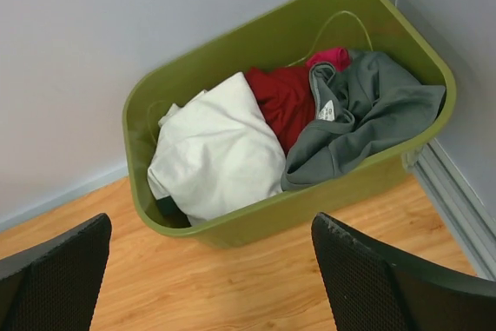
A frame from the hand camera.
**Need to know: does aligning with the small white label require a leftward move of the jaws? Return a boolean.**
false

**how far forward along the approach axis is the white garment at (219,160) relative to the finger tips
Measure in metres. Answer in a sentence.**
It's 0.235 metres.

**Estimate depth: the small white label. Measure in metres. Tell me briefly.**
Somewhere near 0.405 metres.

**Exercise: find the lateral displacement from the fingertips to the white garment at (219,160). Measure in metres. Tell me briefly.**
From here, 0.008 metres right.

